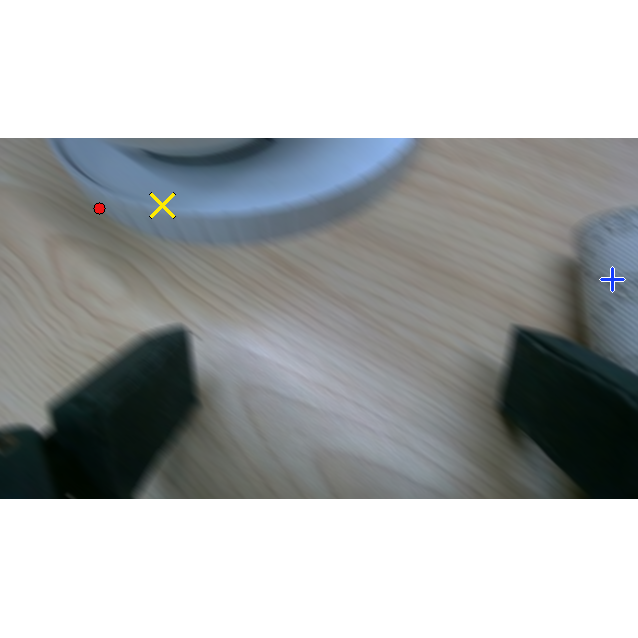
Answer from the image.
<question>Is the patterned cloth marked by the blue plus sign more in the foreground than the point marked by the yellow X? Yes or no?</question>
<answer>yes</answer>
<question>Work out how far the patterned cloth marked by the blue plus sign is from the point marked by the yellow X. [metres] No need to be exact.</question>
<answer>0.14 metres</answer>
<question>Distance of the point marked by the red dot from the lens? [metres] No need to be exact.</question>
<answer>0.13 metres</answer>
